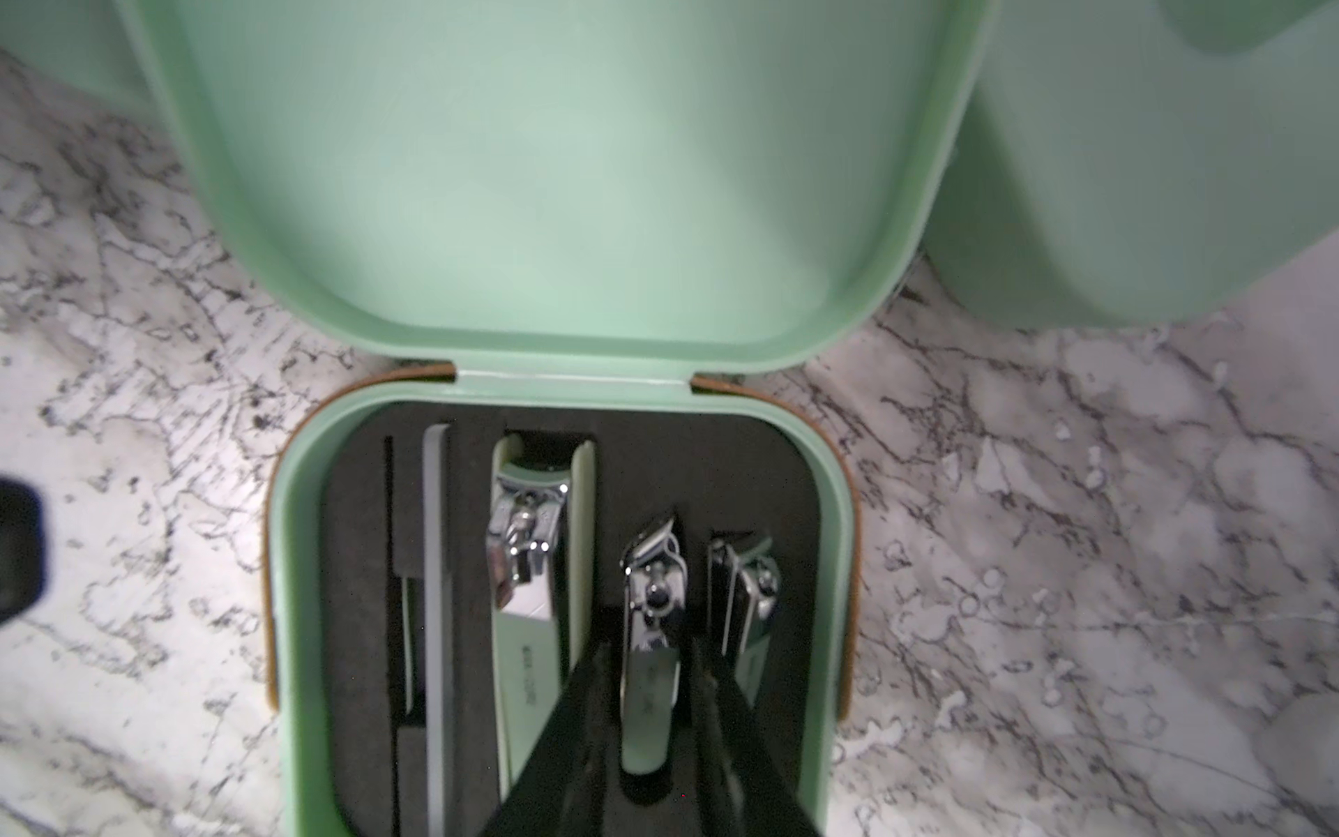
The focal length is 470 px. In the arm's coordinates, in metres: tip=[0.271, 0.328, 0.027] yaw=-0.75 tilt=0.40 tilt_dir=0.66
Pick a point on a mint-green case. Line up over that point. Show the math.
Mint-green case: at (593, 199)
Spot straight below the gripper: (652, 632)
Gap right in the picture ~ -0.012 m
Gap up in the picture ~ 0.080 m
Picture right, in the arm's axes = (cos(yaw), sin(yaw)) = (cos(-0.75), sin(-0.75)) = (0.732, -0.682)
Picture up, in the arm's axes = (-sin(yaw), cos(yaw)) = (0.682, 0.732)
Move = gap right * picture right + gap up * picture up = -0.012 * (0.732, -0.682) + 0.080 * (0.682, 0.732) = (0.046, 0.067) m
New position = tip + move = (0.271, 0.328) + (0.046, 0.067) = (0.317, 0.395) m
Length of the move = sqrt(0.046**2 + 0.067**2) = 0.081 m
Already lined up (within 0.02 m)? 0.081 >= 0.02, so no
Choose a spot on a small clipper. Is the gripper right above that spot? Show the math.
Small clipper: at (653, 562)
Spot straight below the gripper: (652, 632)
Gap right in the picture ~ -0.001 m
Gap up in the picture ~ 0.023 m
Picture right, in the arm's axes = (cos(yaw), sin(yaw)) = (cos(-0.75), sin(-0.75)) = (0.732, -0.682)
Picture up, in the arm's axes = (-sin(yaw), cos(yaw)) = (0.682, 0.732)
Move = gap right * picture right + gap up * picture up = -0.001 * (0.732, -0.682) + 0.023 * (0.682, 0.732) = (0.015, 0.018) m
New position = tip + move = (0.271, 0.328) + (0.015, 0.018) = (0.286, 0.346) m
Length of the move = sqrt(0.015**2 + 0.018**2) = 0.023 m
Lined up (within 0.02 m)? 0.023 >= 0.02, so no
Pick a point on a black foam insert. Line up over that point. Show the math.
Black foam insert: at (718, 466)
Spot straight below the gripper: (652, 632)
Gap right in the picture ~ 0.012 m
Gap up in the picture ~ 0.040 m
Picture right, in the arm's axes = (cos(yaw), sin(yaw)) = (cos(-0.75), sin(-0.75)) = (0.732, -0.682)
Picture up, in the arm's axes = (-sin(yaw), cos(yaw)) = (0.682, 0.732)
Move = gap right * picture right + gap up * picture up = 0.012 * (0.732, -0.682) + 0.040 * (0.682, 0.732) = (0.036, 0.021) m
New position = tip + move = (0.271, 0.328) + (0.036, 0.021) = (0.307, 0.349) m
Length of the move = sqrt(0.036**2 + 0.021**2) = 0.042 m
Already lined up (within 0.02 m)? 0.042 >= 0.02, so no
